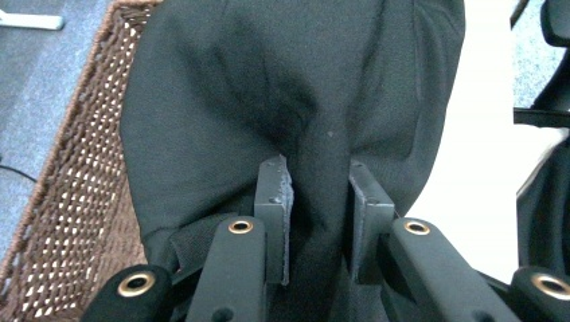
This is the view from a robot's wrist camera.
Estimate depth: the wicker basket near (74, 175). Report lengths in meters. 0.338 m, roughly.
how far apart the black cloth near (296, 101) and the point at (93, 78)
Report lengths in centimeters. Straight line: 36.1 cm.
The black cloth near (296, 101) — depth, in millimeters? 83 mm.
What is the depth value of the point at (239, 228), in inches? I'd say 2.9 in.
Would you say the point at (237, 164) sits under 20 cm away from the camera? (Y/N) Y
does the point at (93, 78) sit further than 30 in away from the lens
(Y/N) N
